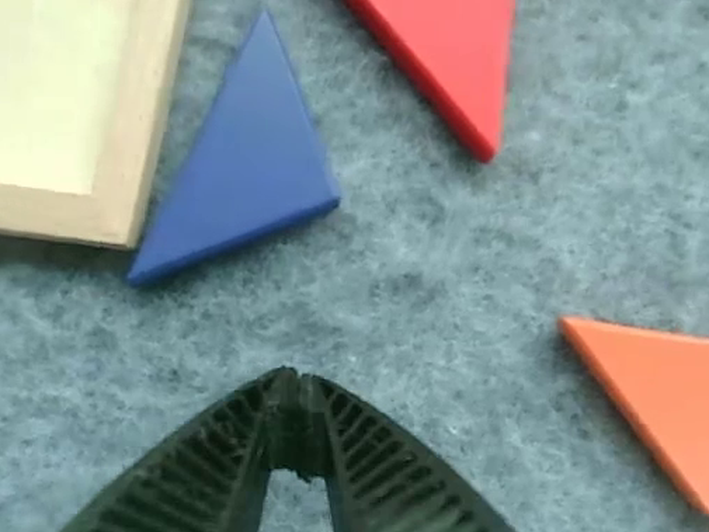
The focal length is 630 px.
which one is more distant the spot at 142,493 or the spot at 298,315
spot at 298,315
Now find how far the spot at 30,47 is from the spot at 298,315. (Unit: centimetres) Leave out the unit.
8.6
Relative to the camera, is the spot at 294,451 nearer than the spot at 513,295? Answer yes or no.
Yes
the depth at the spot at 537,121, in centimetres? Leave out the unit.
14.8
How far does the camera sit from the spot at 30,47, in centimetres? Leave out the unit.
14.3
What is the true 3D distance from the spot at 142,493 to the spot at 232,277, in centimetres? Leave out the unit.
6.0
